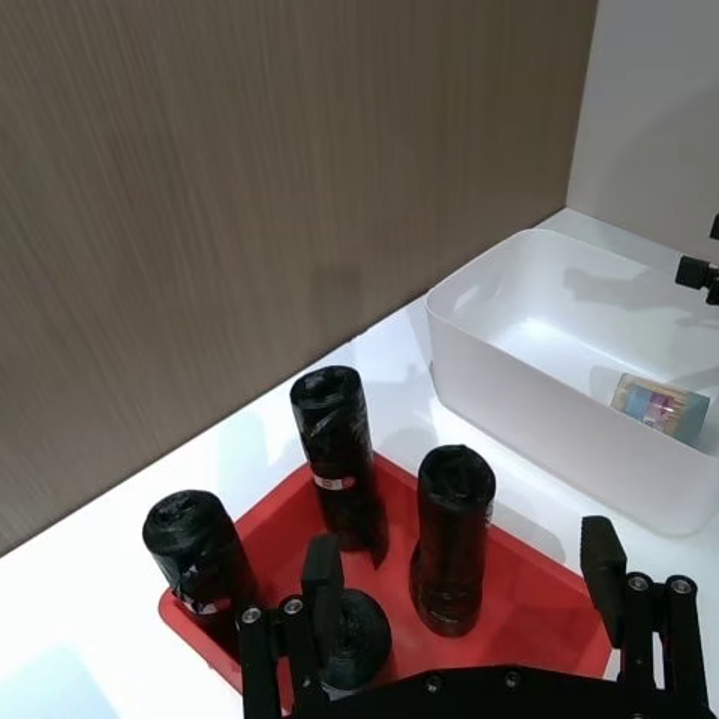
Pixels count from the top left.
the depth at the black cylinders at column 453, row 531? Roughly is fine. 32 centimetres
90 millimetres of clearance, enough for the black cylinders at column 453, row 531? yes
